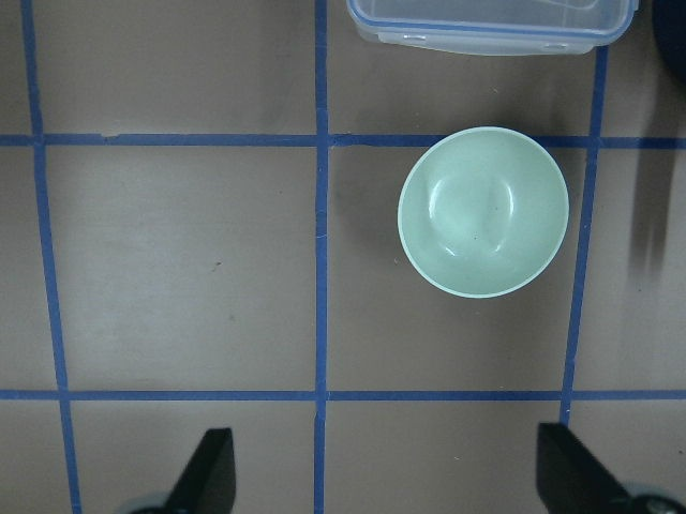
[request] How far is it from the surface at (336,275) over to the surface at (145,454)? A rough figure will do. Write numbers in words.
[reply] Twenty-six centimetres.
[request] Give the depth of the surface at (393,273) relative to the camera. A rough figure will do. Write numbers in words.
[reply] Forty-six centimetres.
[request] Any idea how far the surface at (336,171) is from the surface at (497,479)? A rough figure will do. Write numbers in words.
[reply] Thirty-four centimetres.
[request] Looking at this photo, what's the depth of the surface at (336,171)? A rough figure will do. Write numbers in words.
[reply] Forty-four centimetres.
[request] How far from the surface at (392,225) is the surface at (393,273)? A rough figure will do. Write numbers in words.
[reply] Four centimetres.
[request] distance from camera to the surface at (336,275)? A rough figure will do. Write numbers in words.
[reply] Forty-five centimetres.
